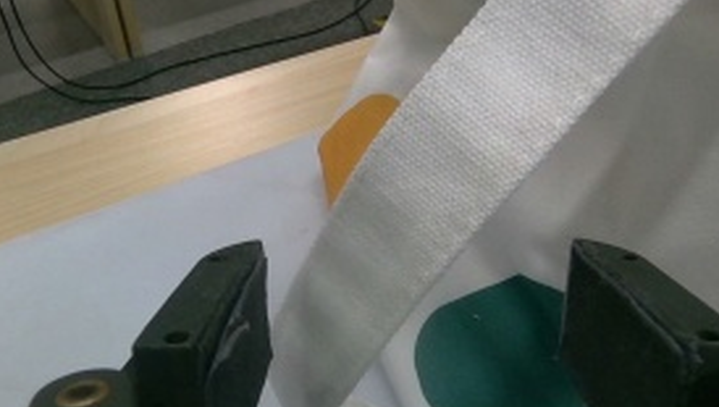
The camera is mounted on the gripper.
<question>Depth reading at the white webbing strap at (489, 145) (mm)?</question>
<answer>Approximately 73 millimetres</answer>
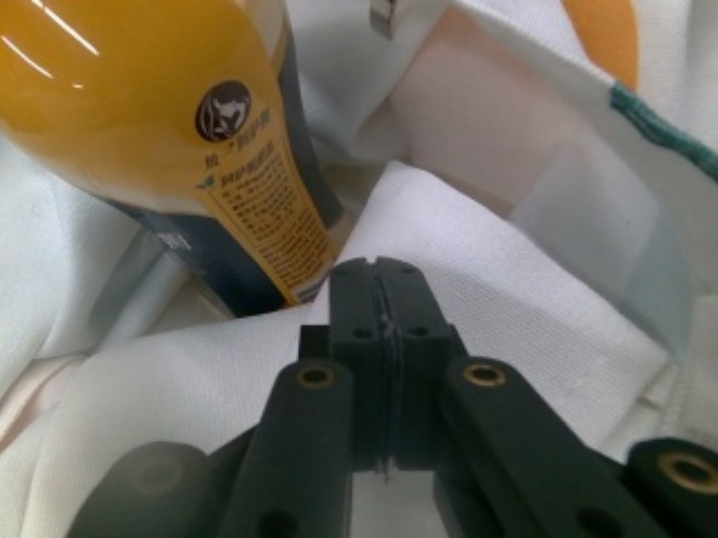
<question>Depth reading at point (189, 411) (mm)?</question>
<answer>Approximately 122 millimetres</answer>
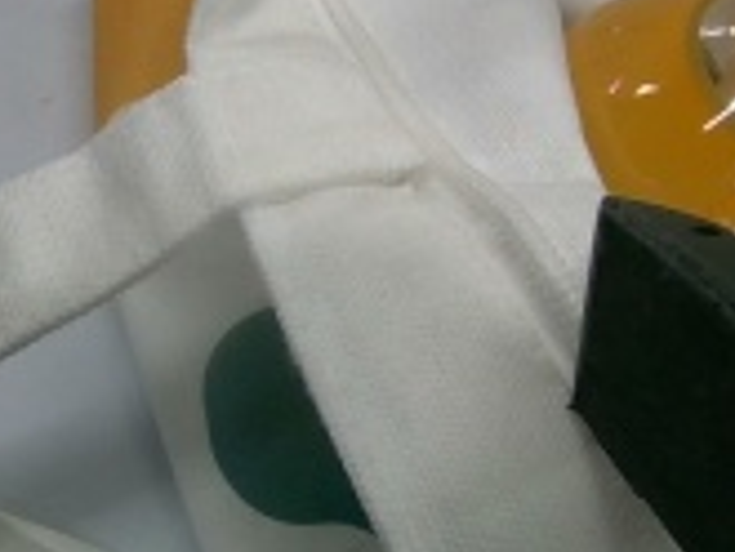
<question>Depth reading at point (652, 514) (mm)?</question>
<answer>Approximately 95 millimetres</answer>
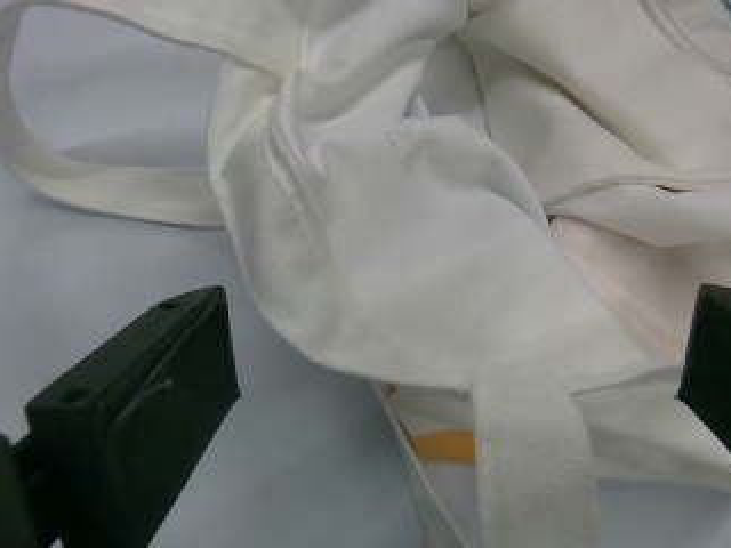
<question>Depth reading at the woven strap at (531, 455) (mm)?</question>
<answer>Approximately 99 millimetres</answer>
